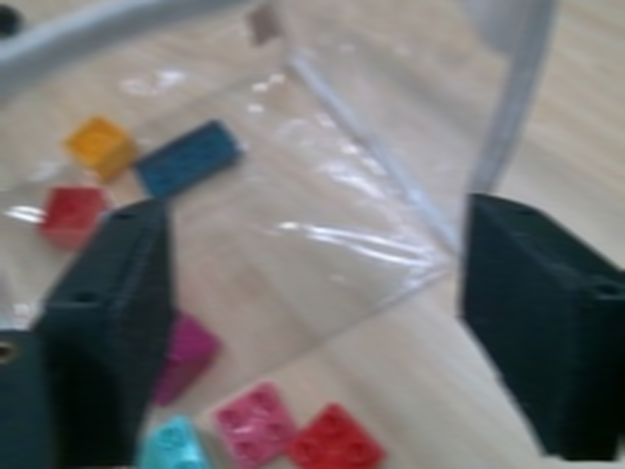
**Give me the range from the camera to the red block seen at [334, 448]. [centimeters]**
roughly 24.9 centimetres

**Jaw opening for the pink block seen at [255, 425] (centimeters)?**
roughly 3.3 centimetres

